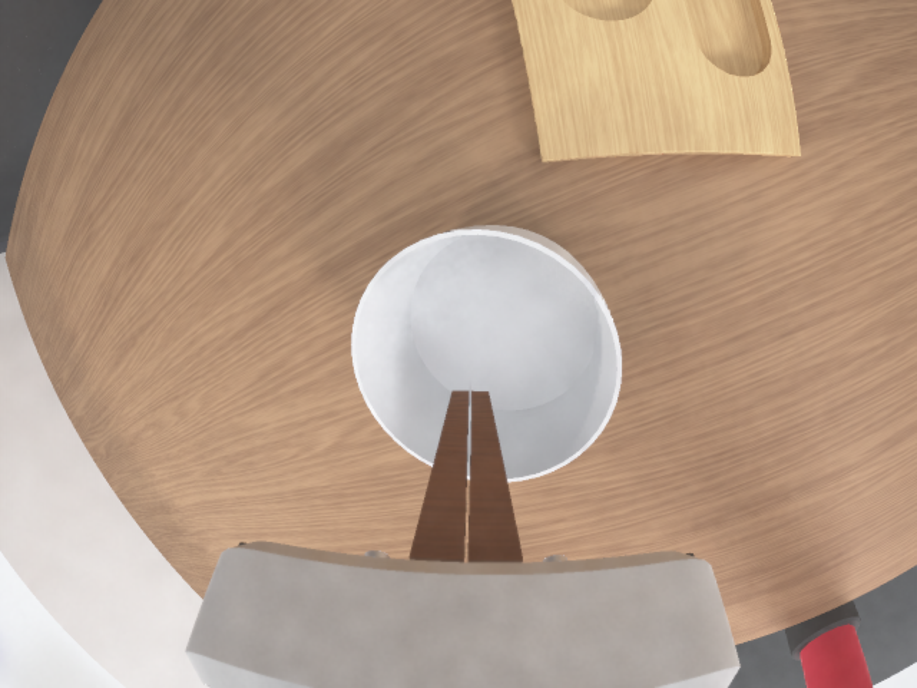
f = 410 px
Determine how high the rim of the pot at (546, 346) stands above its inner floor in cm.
5.5
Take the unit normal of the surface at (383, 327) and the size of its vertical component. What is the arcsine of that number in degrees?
4
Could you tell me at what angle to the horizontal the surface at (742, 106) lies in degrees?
0
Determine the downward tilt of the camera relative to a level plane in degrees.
63
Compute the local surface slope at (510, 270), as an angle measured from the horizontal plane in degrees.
0
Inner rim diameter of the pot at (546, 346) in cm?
10.9
